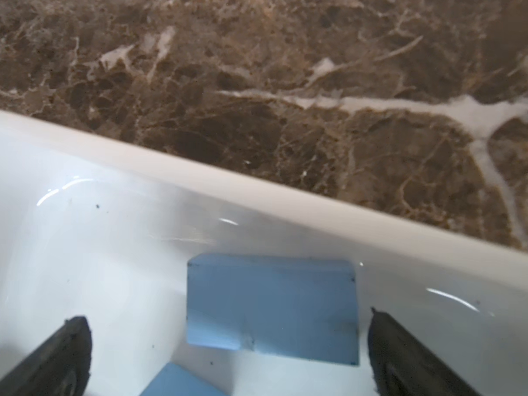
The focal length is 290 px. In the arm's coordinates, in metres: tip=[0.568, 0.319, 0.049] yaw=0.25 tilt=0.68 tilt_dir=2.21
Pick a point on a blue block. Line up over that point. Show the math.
Blue block: at (272, 307)
Spot straight below the gripper: (238, 320)
Gap right in the image ≈ 0.012 m
Gap up in the image ≈ 0.004 m
Image right, in the arm's axes = (cos(yaw), sin(yaw)) = (cos(0.25), sin(0.25)) = (0.969, 0.247)
Image up, in the arm's axes = (-sin(yaw), cos(yaw)) = (-0.247, 0.969)
Move = gap right · image right + gap up · image up = 0.012 · (0.969, 0.247) + 0.004 · (-0.247, 0.969) = (0.011, 0.007) m
Target = tip + move = (0.568, 0.319) + (0.011, 0.007) = (0.579, 0.326) m
Length of the move = √(0.011² + 0.007²) = 0.013 m
Lined up to begin with (within 0.02 m)? 0.013 < 0.02, so yes
